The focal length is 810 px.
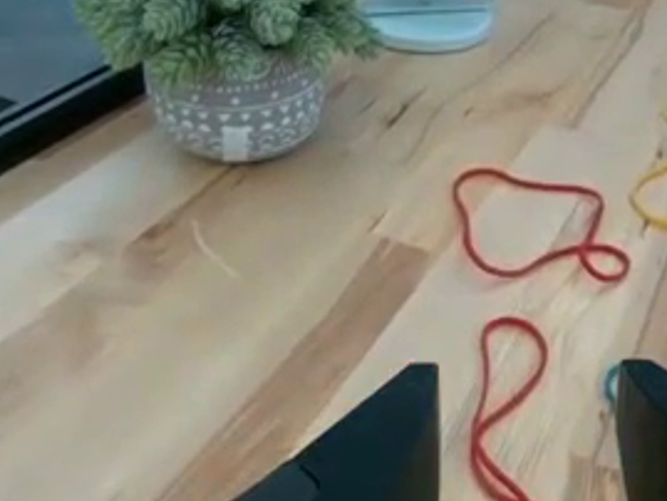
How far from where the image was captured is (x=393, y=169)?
1.432 feet

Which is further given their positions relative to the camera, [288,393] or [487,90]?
[487,90]

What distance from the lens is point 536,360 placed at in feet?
1.049

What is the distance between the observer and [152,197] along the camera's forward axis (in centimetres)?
42.2

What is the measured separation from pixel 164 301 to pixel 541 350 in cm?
16.2

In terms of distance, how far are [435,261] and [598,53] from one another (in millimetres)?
274

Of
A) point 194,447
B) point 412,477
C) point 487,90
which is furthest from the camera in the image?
point 487,90

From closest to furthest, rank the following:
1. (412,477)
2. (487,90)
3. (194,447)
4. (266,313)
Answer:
1. (412,477)
2. (194,447)
3. (266,313)
4. (487,90)

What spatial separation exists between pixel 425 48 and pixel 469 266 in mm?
236

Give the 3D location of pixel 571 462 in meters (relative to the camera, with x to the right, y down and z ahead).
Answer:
(0.086, 0.077, 0.279)

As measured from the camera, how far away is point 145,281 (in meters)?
0.370

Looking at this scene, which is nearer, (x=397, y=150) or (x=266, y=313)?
(x=266, y=313)

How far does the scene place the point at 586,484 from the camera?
0.890ft

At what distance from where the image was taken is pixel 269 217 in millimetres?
405

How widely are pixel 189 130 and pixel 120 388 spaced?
15.3 cm

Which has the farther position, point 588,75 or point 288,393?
point 588,75

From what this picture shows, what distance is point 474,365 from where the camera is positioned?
31.9 centimetres

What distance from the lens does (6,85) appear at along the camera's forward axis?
2.349 m

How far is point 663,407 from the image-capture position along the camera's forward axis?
84 mm

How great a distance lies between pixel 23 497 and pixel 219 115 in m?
0.200

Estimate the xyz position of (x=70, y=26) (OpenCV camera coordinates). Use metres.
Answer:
(-0.805, -0.702, 2.675)

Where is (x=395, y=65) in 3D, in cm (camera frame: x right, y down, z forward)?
(4.3, -12.3, 53.8)

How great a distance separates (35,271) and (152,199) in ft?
0.223
